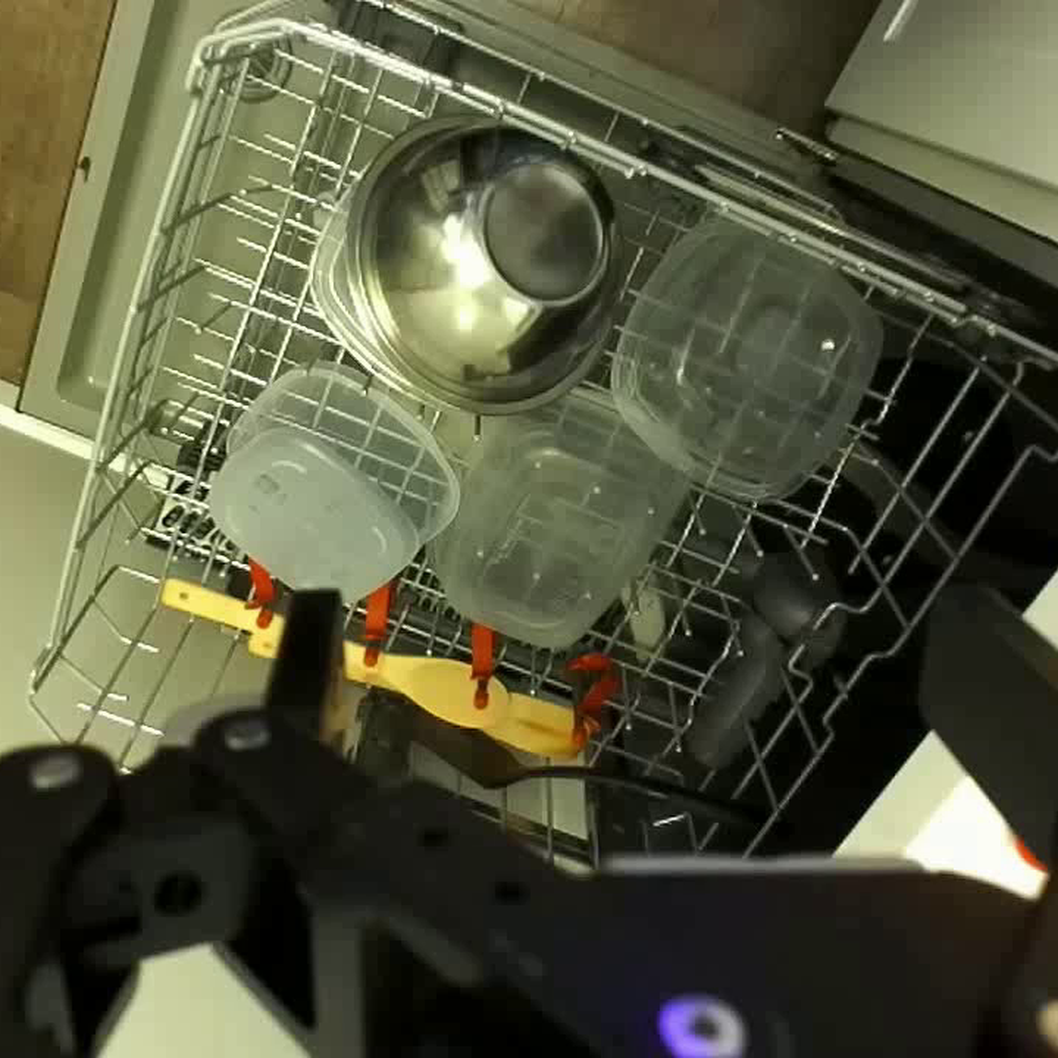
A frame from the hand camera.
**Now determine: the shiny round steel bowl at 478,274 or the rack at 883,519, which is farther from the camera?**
My answer is the rack.

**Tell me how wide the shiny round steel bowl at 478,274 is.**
177 millimeters wide.

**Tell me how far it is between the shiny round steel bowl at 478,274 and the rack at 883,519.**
That's roughly 341 millimeters.

